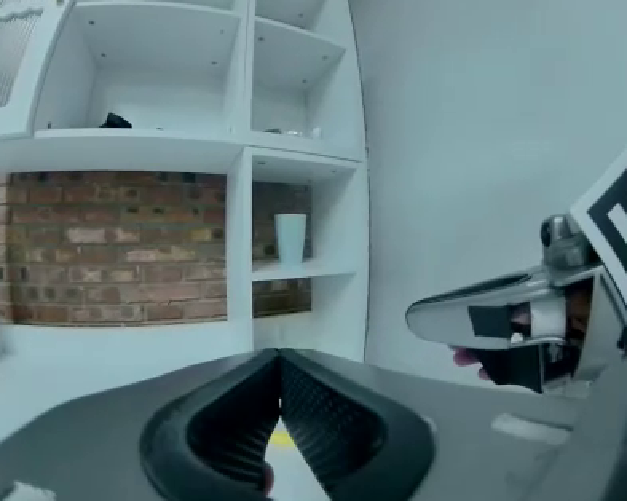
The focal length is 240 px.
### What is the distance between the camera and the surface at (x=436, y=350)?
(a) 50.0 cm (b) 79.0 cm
b

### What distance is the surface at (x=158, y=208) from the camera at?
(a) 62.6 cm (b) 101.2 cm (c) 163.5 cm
a

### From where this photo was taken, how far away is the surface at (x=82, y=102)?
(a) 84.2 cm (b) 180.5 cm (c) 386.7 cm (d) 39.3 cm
d

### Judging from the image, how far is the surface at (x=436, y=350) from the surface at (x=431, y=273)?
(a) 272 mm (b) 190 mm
a

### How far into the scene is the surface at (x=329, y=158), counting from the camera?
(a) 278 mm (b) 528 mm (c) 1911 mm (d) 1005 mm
b

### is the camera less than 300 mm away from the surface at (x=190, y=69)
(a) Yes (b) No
b

